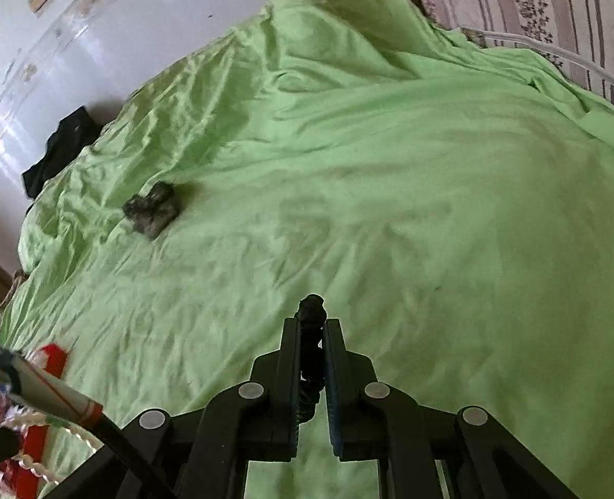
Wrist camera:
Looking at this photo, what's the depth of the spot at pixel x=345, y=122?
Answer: around 13.5 inches
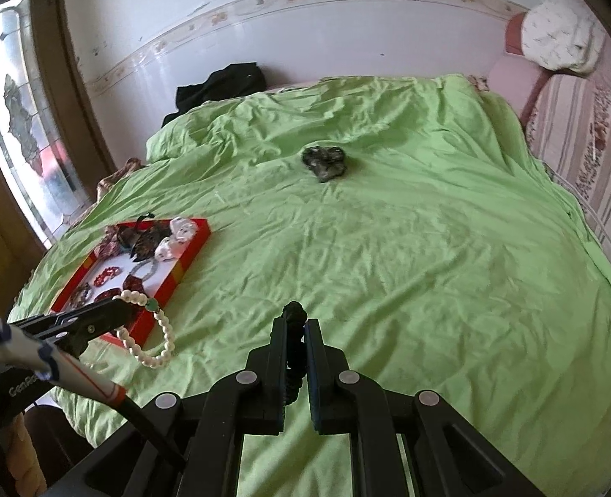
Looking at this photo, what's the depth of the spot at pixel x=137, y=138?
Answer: around 40.4 inches
